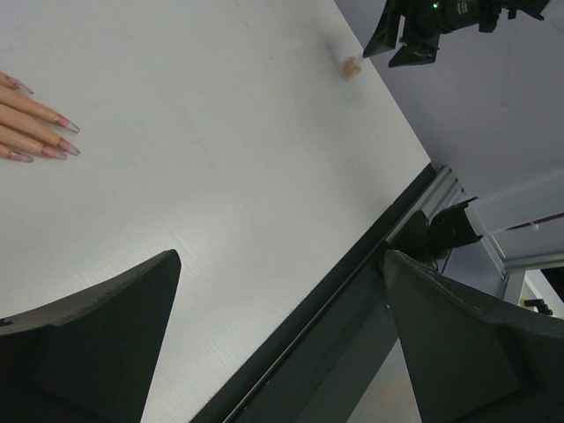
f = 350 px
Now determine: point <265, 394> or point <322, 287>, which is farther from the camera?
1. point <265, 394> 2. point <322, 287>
2
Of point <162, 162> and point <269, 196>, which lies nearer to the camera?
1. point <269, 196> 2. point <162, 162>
2
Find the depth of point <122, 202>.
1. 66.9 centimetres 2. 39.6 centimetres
2
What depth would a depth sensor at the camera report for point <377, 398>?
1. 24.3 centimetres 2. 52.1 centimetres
2
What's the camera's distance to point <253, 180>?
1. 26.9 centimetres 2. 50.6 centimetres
2
